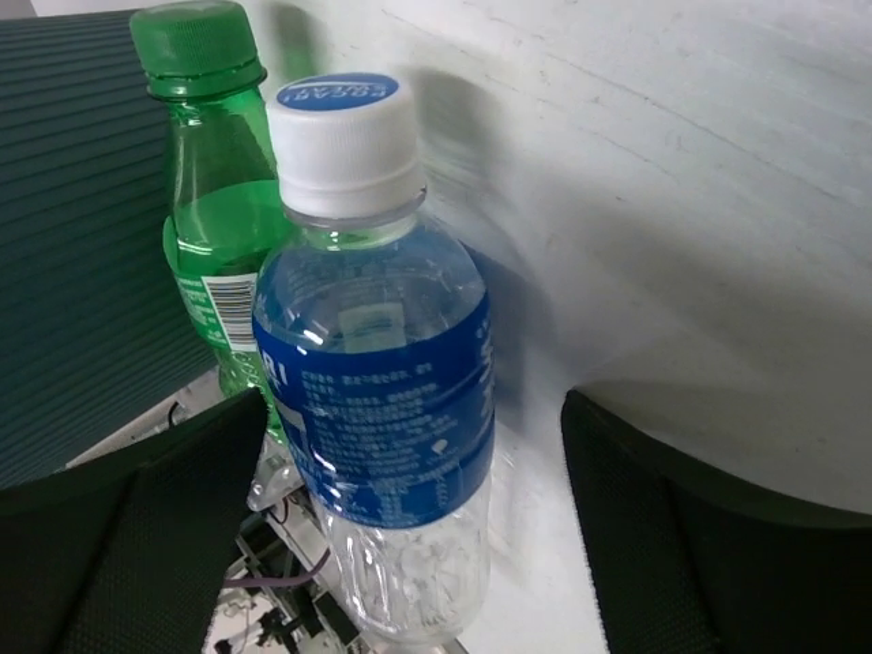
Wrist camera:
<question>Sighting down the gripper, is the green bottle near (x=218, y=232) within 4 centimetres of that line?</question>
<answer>No</answer>
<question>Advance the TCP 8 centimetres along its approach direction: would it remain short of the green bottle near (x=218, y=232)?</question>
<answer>No</answer>
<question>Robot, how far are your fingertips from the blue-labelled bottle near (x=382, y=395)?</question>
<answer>Roughly 0.038 metres</answer>
